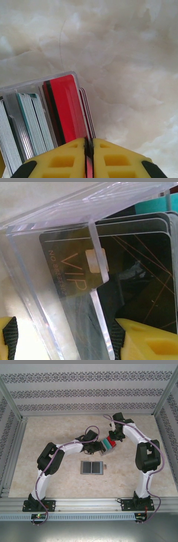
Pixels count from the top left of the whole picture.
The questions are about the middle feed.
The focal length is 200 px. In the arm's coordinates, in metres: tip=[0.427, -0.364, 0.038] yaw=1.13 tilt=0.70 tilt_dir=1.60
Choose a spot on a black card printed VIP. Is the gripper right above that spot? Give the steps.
Black card printed VIP: at (141, 279)
Where the gripper would land: (42, 312)
Error right in the picture ≈ 0.013 m
Error up in the picture ≈ 0.028 m
Picture right, in the arm's axes = (cos(yaw), sin(yaw)) = (cos(1.13), sin(1.13)) = (0.427, 0.904)
Picture up, in the arm's axes = (-sin(yaw), cos(yaw)) = (-0.904, 0.427)
Move = error right × picture right + error up × picture up = 0.013 × (0.427, 0.904) + 0.028 × (-0.904, 0.427) = (-0.020, 0.024) m
Goal = tip + move = (0.427, -0.364) + (-0.020, 0.024) = (0.407, -0.340) m
Distance to move = √((-0.020)² + 0.024²) = 0.031 m
Lined up (within 0.02 m)? 0.031 ≥ 0.02, so no
